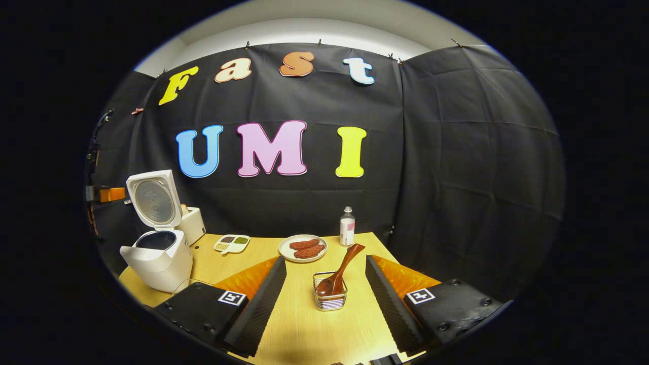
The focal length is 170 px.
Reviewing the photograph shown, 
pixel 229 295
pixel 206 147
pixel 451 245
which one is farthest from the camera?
pixel 206 147

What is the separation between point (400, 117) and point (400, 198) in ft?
2.053

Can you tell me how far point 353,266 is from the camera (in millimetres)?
511

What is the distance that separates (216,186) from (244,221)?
0.265 metres

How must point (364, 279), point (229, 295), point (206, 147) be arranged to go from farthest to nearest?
1. point (206, 147)
2. point (364, 279)
3. point (229, 295)

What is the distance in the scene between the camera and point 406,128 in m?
0.905

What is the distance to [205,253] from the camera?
0.510 metres

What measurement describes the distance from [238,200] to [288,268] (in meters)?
0.494

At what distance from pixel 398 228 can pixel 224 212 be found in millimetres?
1067

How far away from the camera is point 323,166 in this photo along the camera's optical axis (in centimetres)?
83.9

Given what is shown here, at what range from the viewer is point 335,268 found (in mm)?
505

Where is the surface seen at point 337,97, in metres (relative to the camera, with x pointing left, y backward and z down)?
(-0.067, -0.806, -0.583)

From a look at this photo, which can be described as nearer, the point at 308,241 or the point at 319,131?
the point at 308,241

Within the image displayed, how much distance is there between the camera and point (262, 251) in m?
0.607

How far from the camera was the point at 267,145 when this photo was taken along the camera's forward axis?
75.3 cm

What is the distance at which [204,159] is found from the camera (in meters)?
0.675

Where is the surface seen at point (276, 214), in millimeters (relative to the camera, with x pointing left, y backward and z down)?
(261, -824, 165)

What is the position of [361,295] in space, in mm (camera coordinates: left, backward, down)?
(-102, -355, 352)

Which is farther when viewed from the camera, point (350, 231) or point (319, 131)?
point (319, 131)

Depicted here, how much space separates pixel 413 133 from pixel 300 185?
2.553 feet

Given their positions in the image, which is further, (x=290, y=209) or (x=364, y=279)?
(x=290, y=209)

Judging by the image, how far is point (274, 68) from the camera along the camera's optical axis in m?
0.674

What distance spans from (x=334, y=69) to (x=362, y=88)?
0.780 ft
